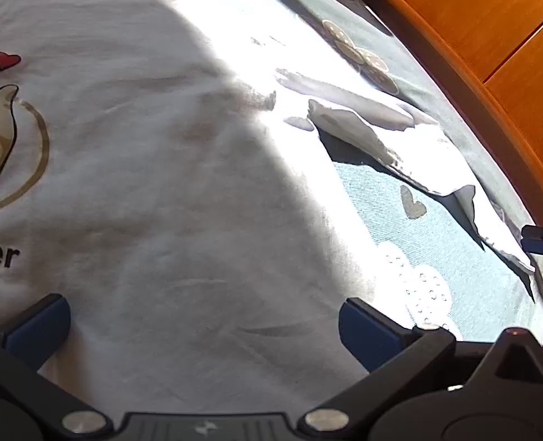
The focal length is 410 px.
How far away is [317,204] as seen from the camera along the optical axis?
25.9cm

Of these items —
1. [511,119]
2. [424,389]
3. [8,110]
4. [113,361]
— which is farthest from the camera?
[511,119]

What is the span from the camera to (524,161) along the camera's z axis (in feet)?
2.086

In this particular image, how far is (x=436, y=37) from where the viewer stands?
70.4cm

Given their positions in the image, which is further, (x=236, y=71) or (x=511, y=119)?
(x=511, y=119)

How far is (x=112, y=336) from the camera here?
140mm

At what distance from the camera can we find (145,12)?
270 mm

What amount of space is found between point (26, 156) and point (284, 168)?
0.153m

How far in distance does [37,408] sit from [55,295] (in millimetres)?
82

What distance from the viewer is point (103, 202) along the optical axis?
0.168m

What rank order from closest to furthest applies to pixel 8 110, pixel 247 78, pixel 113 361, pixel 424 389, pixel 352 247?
pixel 424 389
pixel 113 361
pixel 8 110
pixel 352 247
pixel 247 78

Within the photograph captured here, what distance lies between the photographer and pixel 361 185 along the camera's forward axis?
0.316 m

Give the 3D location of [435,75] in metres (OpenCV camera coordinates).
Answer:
(0.330, -0.275, 0.733)

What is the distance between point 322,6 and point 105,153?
0.516 meters

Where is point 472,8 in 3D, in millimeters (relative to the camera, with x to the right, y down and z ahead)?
(410, -399, 660)

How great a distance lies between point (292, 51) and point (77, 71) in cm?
23.9

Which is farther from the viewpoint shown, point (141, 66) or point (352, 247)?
point (352, 247)

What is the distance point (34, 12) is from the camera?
0.205 m

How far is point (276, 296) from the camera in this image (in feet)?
0.659

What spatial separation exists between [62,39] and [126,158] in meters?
0.097

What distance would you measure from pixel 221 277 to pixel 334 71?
1.041 ft

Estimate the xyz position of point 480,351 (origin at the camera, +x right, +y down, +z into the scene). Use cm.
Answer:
(5.4, 3.3, 9.1)

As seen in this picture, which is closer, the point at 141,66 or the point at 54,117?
the point at 54,117
